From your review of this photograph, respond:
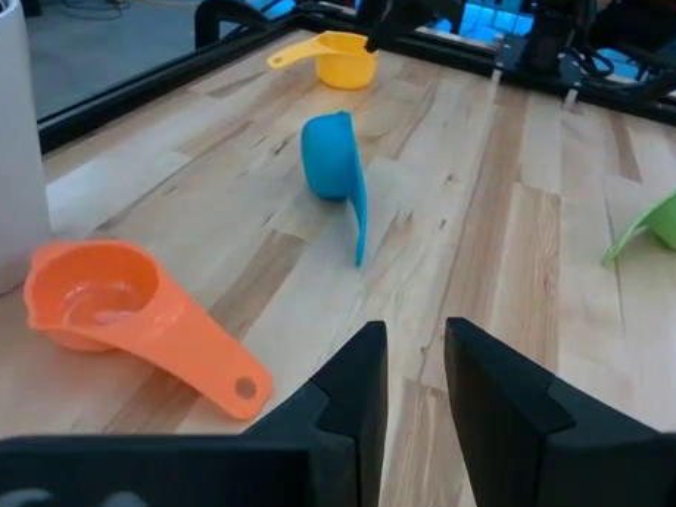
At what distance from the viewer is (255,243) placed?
334 millimetres

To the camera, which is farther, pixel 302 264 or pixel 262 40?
pixel 262 40

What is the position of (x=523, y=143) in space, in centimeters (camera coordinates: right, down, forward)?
(20.7, -12.2, 51.8)

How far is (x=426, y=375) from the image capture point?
0.263m

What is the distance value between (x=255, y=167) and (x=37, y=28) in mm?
3237

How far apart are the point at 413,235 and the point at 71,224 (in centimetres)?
23.7

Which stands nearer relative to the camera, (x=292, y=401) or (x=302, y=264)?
(x=292, y=401)

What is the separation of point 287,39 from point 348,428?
28.06 inches

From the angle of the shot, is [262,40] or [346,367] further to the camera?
[262,40]

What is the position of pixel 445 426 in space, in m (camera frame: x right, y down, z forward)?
(0.055, 0.088, 0.239)

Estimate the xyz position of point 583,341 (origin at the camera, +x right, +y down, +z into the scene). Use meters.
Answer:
(0.158, 0.056, 0.294)

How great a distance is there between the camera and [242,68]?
579 mm

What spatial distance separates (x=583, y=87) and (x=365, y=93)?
0.326 metres

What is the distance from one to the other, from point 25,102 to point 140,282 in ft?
0.345

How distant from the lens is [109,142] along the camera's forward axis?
1.356 feet

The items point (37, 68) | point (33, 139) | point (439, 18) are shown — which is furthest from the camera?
point (37, 68)

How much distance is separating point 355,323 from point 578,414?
0.229 metres

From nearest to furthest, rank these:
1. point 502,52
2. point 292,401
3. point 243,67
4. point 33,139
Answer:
point 292,401 < point 33,139 < point 243,67 < point 502,52

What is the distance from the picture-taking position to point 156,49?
288.9 centimetres

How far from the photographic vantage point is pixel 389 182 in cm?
41.8

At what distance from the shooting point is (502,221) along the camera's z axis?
1.280ft

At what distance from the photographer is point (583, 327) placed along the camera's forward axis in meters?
0.304

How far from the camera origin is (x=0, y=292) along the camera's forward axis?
27.5cm
